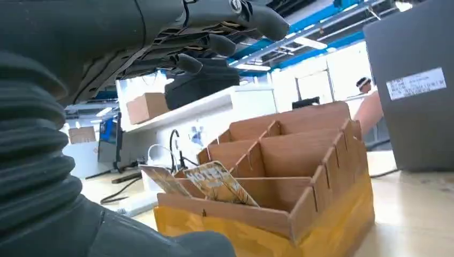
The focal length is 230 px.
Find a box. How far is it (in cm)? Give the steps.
Location: (147, 106)
Edge pixels: (142, 95), (150, 118)
Size in the image = sqrt((150 - 142)^2 + (118 - 95)^2) = 24 px
True size ≈ 11.4 cm
Depth = focal length * true size / size in the image = 230 * 11.4 / 24 = 109.2 cm
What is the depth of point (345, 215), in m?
0.197
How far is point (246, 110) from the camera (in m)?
0.670
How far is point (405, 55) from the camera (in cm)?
34.3
